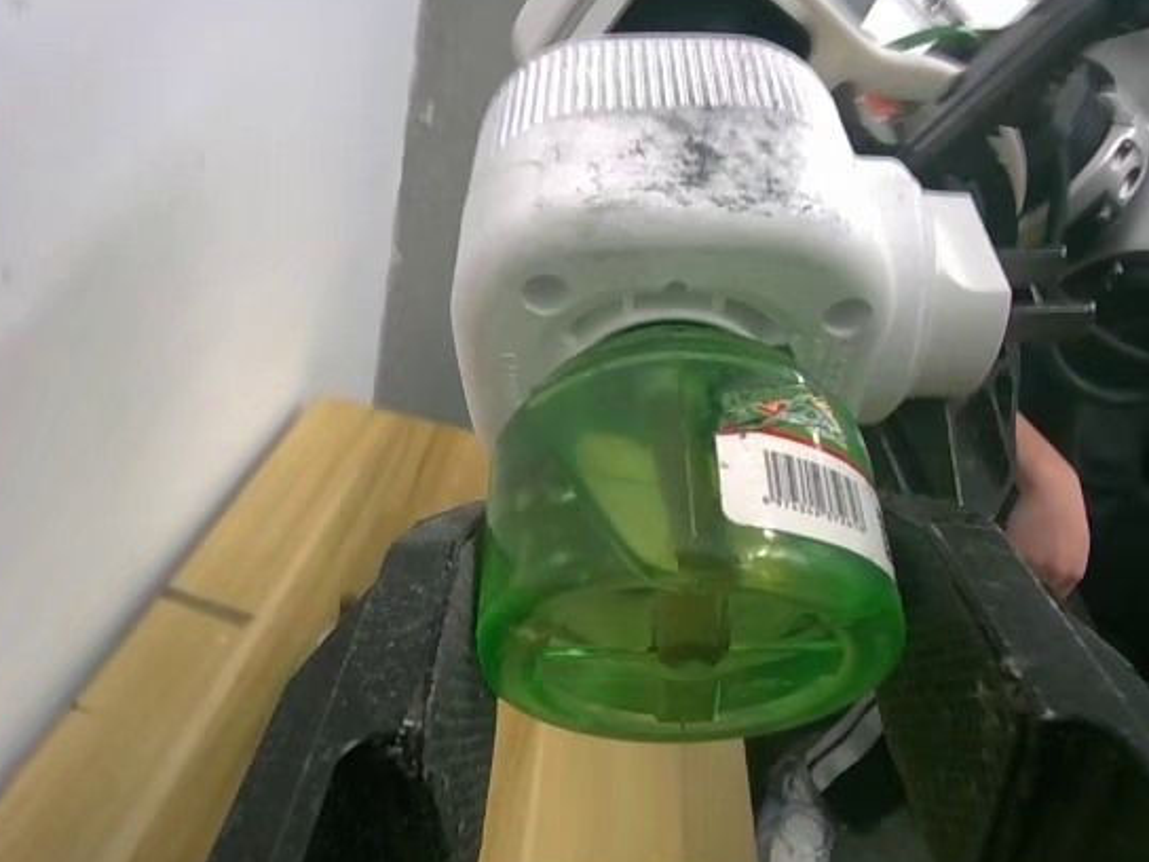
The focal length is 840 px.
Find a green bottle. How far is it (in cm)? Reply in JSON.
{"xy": [687, 584], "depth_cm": 7.0}
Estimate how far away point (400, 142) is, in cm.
66.8
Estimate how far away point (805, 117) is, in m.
0.096
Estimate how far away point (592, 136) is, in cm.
9.2
